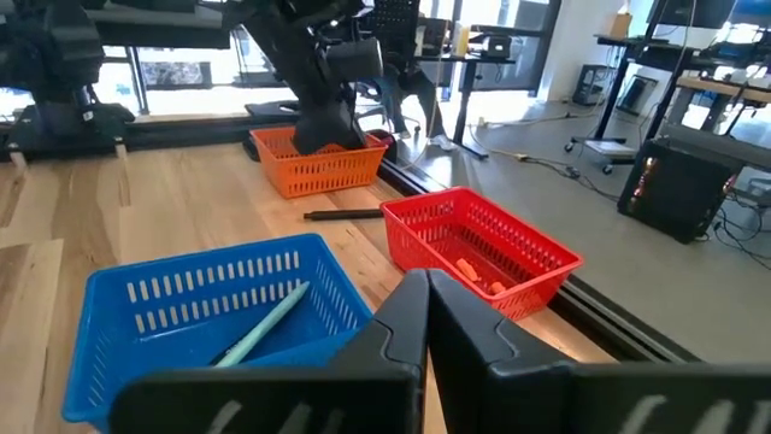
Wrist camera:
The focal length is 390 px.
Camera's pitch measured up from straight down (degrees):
60 deg
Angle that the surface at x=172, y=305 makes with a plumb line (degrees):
9 deg
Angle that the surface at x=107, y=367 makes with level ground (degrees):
83 deg
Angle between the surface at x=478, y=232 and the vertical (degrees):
10 deg
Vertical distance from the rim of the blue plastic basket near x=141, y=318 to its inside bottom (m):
0.054 metres
